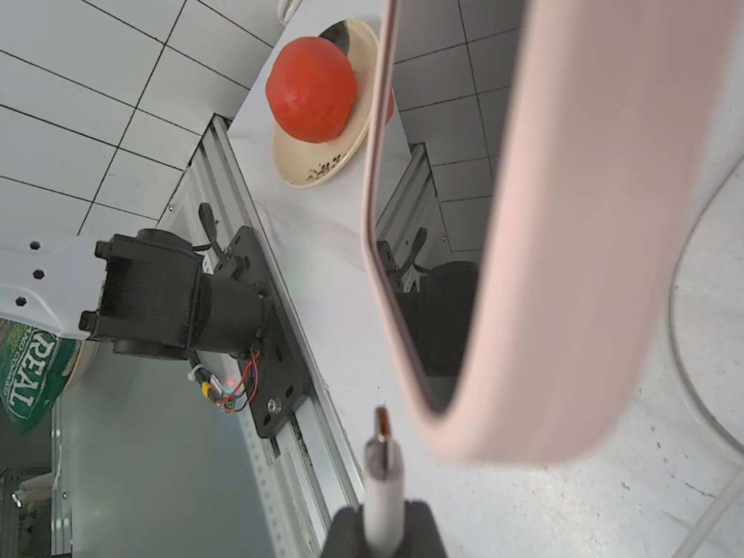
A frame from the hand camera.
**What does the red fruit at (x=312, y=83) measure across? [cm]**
7.3 centimeters

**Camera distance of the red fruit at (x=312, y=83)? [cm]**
40.7 centimeters

